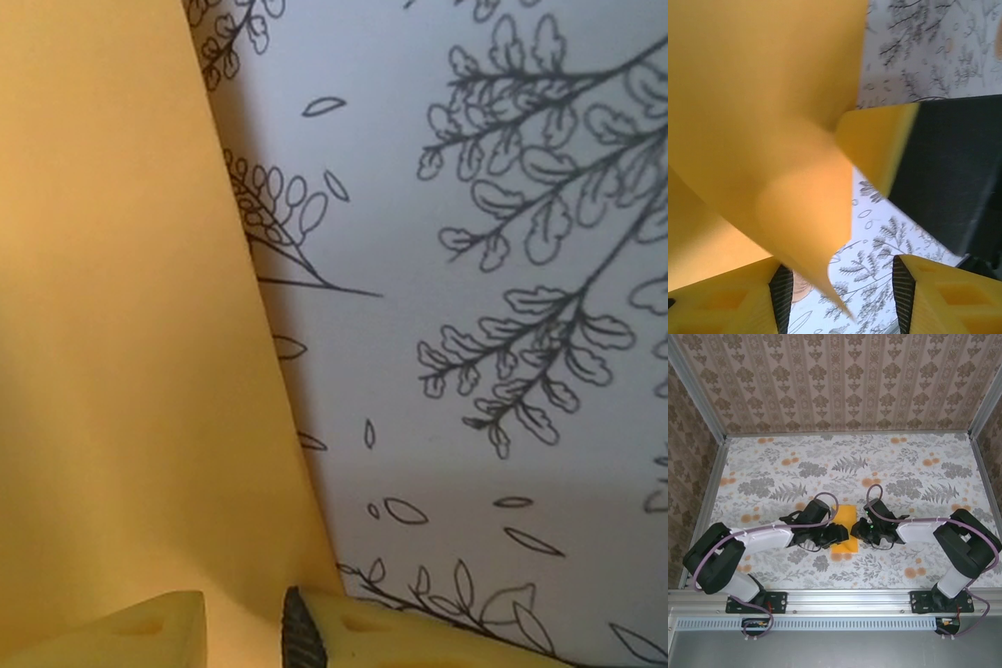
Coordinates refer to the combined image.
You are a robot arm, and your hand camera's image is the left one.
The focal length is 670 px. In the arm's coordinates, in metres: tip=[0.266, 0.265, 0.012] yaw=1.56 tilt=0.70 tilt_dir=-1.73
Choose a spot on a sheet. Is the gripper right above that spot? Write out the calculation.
Sheet: at (74, 296)
Spot straight below the gripper: (268, 608)
Gap right in the picture ≈ -0.035 m
Gap up in the picture ≈ 0.041 m
Picture right, in the arm's axes = (cos(yaw), sin(yaw)) = (cos(1.56), sin(1.56)) = (0.011, 1.000)
Picture up, in the arm's axes = (-sin(yaw), cos(yaw)) = (-1.000, 0.011)
Move = gap right * picture right + gap up * picture up = -0.035 * (0.011, 1.000) + 0.041 * (-1.000, 0.011) = (-0.041, -0.035) m
Target = tip + move = (0.266, 0.265) + (-0.041, -0.035) = (0.225, 0.230) m
Distance to move = sqrt((-0.041)^2 + (-0.035)^2) = 0.054 m
Lined up (within 0.02 m)? 0.054 >= 0.02, so no
